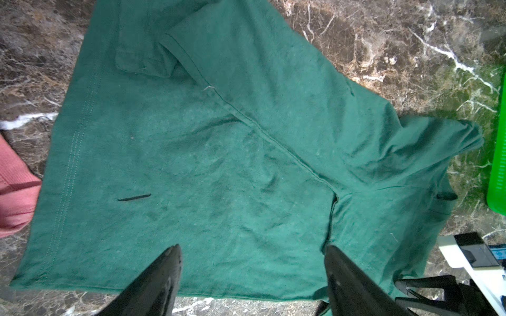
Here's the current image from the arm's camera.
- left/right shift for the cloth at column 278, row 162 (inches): right: 1.6
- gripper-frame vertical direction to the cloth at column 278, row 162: down
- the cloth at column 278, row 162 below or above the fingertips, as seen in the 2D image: above
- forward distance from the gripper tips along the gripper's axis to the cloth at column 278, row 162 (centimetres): 14.6
